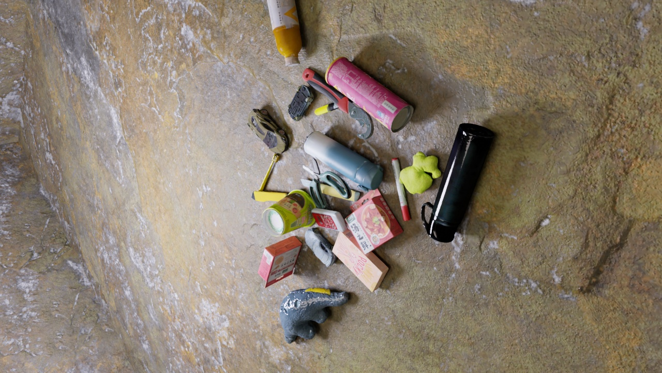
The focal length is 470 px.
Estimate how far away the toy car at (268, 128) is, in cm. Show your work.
Edges: (251, 111), (285, 150)
Real span across the view ≈ 14.7 cm
Span in the image = √((285 − 251)² + (150 − 111)²) = 52 px
Distance = focal length × real span ÷ span in the image = 470 × 14.7 ÷ 52 = 132.9 cm
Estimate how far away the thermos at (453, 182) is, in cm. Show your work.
Edges: (482, 126), (431, 237)
Real span across the view ≈ 24.7 cm
Span in the image = √((482 − 431)² + (237 − 126)²) = 122 px
Distance = focal length × real span ÷ span in the image = 470 × 24.7 ÷ 122 = 95.2 cm
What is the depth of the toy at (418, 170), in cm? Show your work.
Edges: (437, 156), (406, 189)
Real span across the view ≈ 9.7 cm
Span in the image = √((437 − 406)² + (189 − 156)²) = 45 px
Distance = focal length × real span ÷ span in the image = 470 × 9.7 ÷ 45 = 101.3 cm
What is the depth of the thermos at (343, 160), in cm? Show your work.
Edges: (306, 139), (381, 182)
Real span across the view ≈ 21.0 cm
Span in the image = √((381 − 306)² + (182 − 139)²) = 86 px
Distance = focal length × real span ÷ span in the image = 470 × 21.0 ÷ 86 = 114.8 cm
